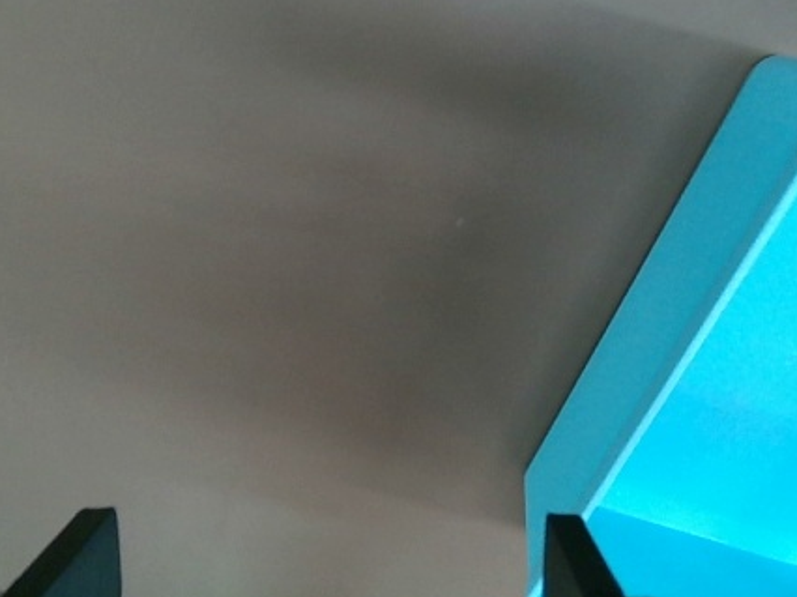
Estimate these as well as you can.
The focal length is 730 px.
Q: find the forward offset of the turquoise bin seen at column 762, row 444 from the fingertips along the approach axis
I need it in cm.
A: 28.7
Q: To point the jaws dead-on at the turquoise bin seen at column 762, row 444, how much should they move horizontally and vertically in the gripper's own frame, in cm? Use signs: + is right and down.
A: (25.5, 8.7)
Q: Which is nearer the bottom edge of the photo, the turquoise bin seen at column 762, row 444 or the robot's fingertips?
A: the robot's fingertips
